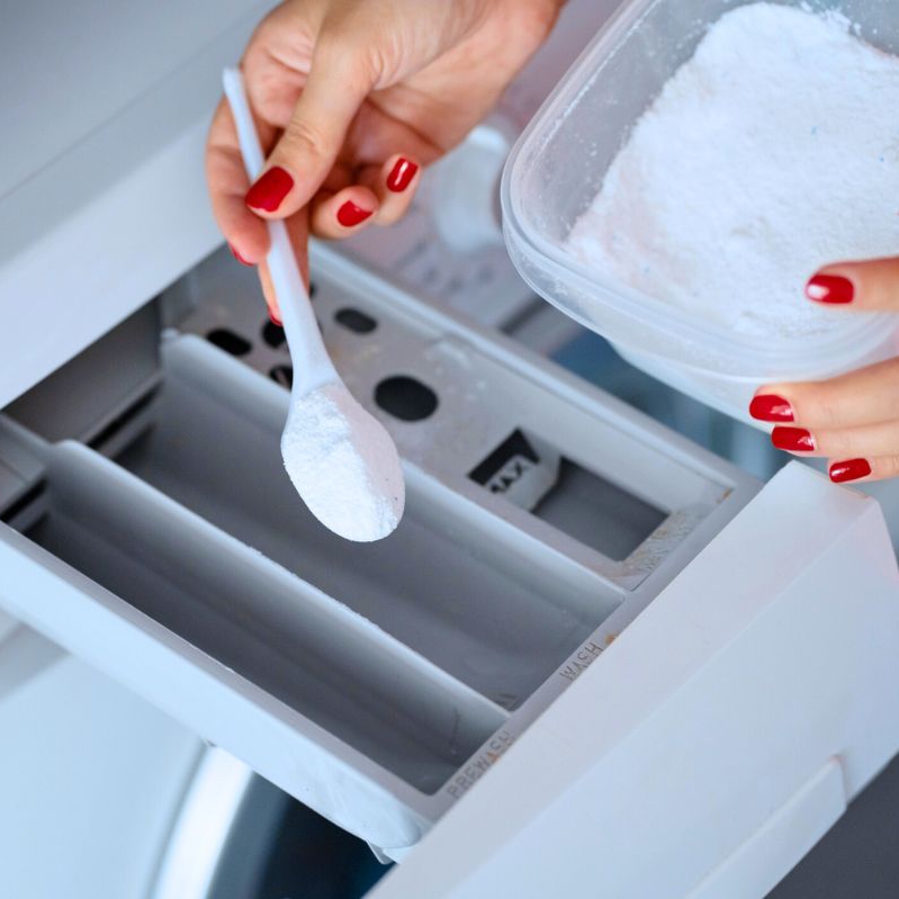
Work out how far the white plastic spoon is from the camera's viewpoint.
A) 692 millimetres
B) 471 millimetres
A)
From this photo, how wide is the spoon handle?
8 millimetres
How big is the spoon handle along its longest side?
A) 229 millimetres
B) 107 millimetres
B)
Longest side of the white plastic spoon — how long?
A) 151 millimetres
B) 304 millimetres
A)
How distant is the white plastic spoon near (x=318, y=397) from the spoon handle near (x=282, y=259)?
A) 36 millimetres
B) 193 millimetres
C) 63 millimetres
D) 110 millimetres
C)
